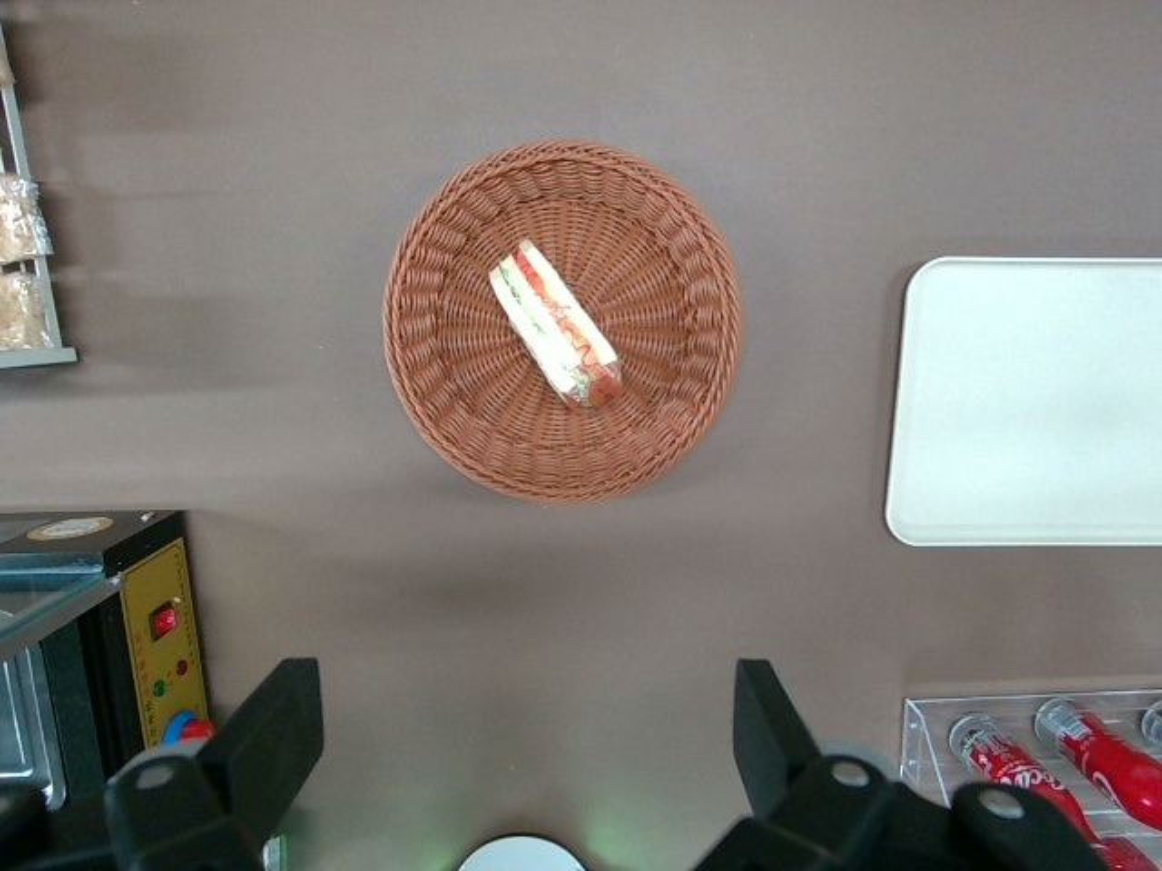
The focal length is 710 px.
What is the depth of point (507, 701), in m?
0.701
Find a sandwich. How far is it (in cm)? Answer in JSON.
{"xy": [554, 327], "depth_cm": 52.8}
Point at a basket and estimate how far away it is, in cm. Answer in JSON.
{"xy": [438, 363], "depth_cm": 61.5}
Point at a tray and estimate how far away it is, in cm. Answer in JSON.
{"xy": [1035, 401], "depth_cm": 64.5}
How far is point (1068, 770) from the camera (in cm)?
69.1
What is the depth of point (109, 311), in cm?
61.9
